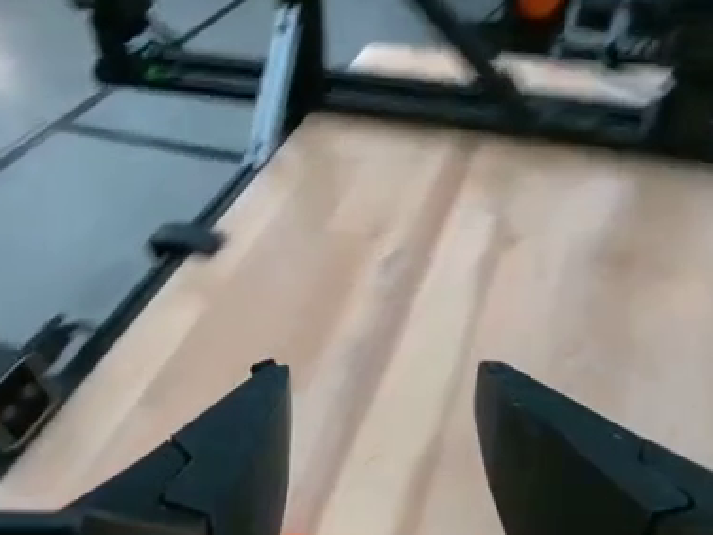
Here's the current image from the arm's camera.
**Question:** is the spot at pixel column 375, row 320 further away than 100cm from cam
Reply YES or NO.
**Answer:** NO

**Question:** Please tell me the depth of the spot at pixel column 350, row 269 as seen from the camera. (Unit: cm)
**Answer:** 46.4

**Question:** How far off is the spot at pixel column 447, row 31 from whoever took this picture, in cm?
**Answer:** 55.4

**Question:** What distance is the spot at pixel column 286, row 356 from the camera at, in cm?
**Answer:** 40.1

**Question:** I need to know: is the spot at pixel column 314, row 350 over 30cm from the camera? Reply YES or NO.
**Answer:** YES

